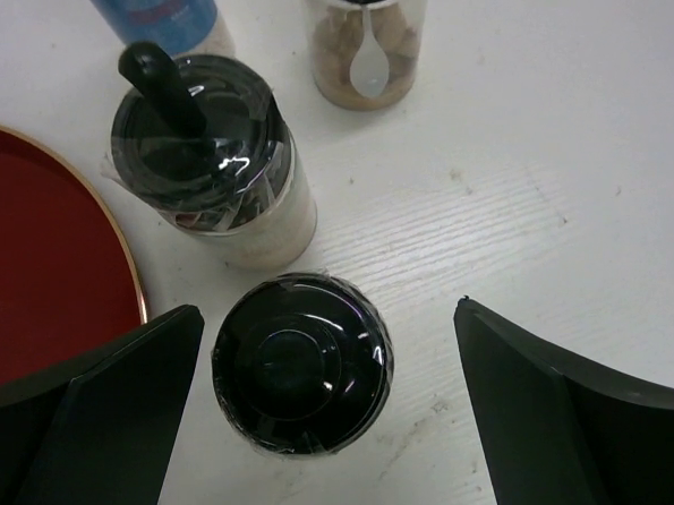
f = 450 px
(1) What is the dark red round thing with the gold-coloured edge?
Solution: It looks like a plate or tray, only partly in view.
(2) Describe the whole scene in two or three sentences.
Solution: Several cylindrical containers stand on a scuffed white surface, some with shiny black lids. Part of a dark red round item with a gold-coloured rim shows at the left edge. Two dark gripper fingers reach in from the lower left and lower right.
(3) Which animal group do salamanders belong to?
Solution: Salamanders are amphibians.
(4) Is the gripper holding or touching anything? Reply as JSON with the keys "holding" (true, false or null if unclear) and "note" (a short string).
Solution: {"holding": false, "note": "The fingers are open on either side of a black-lidded container, with a gap on both sides."}
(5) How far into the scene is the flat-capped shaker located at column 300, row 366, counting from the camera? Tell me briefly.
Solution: It's 0.124 metres away.
